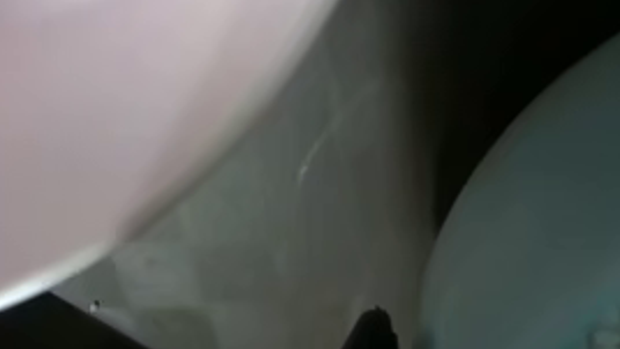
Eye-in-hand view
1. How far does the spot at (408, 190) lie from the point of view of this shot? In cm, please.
11 cm.
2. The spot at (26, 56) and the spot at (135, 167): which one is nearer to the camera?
The spot at (135, 167).
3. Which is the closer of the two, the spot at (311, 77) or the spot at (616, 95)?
The spot at (616, 95).
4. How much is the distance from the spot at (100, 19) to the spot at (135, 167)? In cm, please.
3 cm.
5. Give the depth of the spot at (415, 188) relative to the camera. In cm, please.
11 cm.
